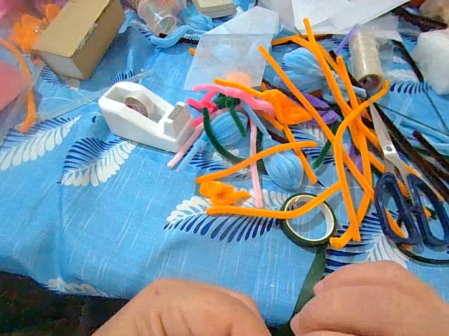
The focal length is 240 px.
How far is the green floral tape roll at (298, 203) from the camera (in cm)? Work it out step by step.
Edges: (279, 221), (336, 221)
Physical span ≈ 5.7 cm
Apparent span = 336 - 279 = 57 px
Distance from the camera = focal length · physical span / apparent span = 240 · 5.7 / 57 = 24.0 cm
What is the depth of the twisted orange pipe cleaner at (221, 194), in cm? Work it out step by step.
Edges: (199, 193), (249, 193)
Physical span ≈ 5.1 cm
Apparent span = 249 - 199 = 50 px
Distance from the camera = focal length · physical span / apparent span = 240 · 5.1 / 50 = 24.5 cm
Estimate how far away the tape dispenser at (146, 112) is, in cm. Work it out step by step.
Edges: (99, 99), (190, 135)
Physical span ≈ 11.7 cm
Apparent span = √((190 - 99)² + (135 - 99)²) = 98 px
Distance from the camera = focal length · physical span / apparent span = 240 · 11.7 / 98 = 28.7 cm
